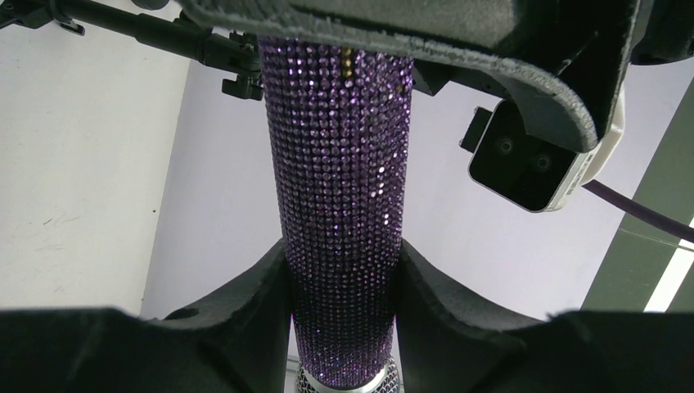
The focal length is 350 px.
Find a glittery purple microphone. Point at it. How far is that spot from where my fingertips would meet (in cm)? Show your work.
Where the fingertips would meet: at (344, 242), depth ≈ 14.9 cm
Glittery purple microphone: at (338, 89), depth ≈ 8.0 cm
Ahead = object depth − fingertip depth = 8.0 − 14.9 = -6.9 cm
Right of the fingertips ≈ -0.1 cm
Down from the fingertips ≈ -4.3 cm
Straight-line distance = √(ahead² + right² + down²) = √((-6.9)² + (-0.1)² + (-4.3)²) = 8.1 cm
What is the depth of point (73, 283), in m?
0.442
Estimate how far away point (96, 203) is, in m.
0.445
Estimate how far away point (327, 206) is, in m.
0.096
